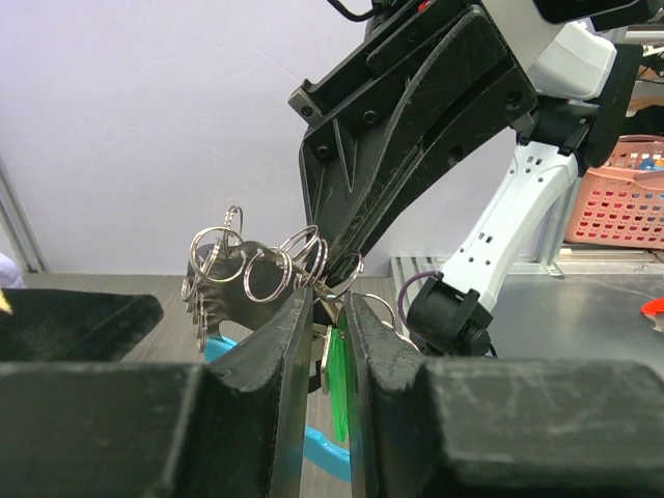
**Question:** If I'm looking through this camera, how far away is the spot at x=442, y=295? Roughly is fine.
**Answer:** It's roughly 46 cm from the lens.

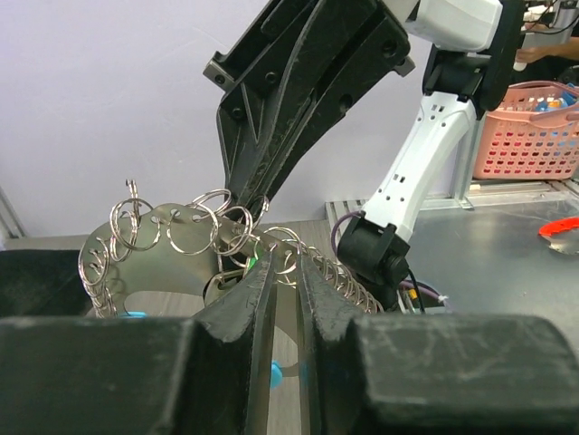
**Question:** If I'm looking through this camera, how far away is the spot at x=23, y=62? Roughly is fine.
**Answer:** It's roughly 64 cm from the lens.

